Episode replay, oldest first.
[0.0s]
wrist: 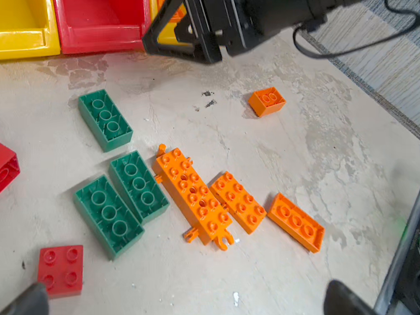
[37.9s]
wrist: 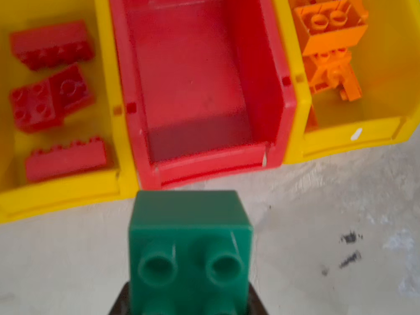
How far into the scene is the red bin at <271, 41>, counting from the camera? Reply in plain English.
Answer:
I'd say 20.4 cm.
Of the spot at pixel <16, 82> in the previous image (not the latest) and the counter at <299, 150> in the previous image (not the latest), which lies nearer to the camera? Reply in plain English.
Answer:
That would be the spot at pixel <16, 82> in the previous image (not the latest).
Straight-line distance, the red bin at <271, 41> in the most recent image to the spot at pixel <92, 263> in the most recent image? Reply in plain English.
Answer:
It's about 22.8 cm.
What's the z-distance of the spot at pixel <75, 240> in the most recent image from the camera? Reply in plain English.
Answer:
24.7 cm from the camera.
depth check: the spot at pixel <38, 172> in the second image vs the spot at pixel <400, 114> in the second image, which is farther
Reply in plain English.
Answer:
It would be the spot at pixel <400, 114> in the second image.
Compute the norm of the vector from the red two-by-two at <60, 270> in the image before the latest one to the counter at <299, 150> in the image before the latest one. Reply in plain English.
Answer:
I get 33.8 cm.
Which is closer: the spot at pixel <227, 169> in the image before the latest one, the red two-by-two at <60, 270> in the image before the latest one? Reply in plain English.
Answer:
The closer one is the red two-by-two at <60, 270> in the image before the latest one.
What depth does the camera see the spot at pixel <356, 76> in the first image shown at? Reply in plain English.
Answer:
Approximately 66.3 cm.
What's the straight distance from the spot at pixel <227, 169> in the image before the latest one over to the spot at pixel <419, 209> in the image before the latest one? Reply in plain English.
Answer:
32.1 cm or so.
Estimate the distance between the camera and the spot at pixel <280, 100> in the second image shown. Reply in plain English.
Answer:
Approximately 20.7 cm.
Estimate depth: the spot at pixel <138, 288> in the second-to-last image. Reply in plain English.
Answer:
Looks like 24.7 cm.
